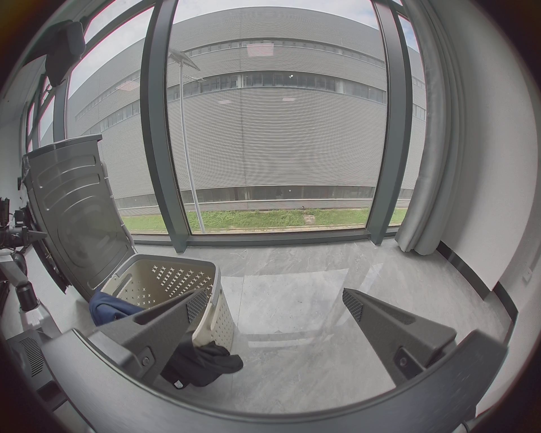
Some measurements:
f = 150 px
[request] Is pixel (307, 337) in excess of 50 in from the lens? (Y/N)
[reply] N
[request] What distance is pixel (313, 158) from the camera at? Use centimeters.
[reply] I'd say 84.7 cm.
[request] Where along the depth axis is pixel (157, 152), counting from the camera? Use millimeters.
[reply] Looks like 652 mm.
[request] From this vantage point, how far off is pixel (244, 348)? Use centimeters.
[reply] Approximately 44.3 cm.
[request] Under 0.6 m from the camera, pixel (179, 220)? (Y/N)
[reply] N
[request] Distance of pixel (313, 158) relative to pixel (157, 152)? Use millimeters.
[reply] About 915 mm, straight-line.
